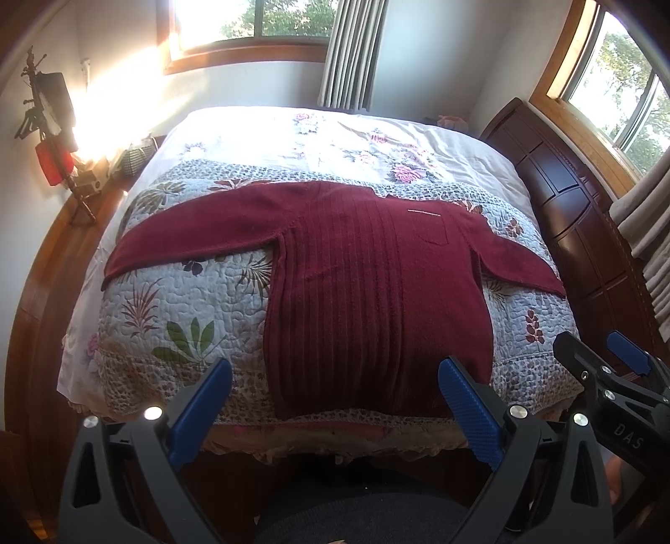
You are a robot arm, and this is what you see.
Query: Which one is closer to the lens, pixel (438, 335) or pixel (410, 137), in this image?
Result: Pixel (438, 335).
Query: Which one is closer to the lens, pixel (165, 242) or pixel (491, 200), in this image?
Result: Pixel (165, 242).
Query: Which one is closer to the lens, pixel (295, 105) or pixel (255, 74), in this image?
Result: Pixel (255, 74).
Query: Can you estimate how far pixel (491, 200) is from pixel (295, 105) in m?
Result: 1.749 m.
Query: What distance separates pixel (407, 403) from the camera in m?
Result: 0.437 m.
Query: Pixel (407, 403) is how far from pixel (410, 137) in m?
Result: 1.230 m.
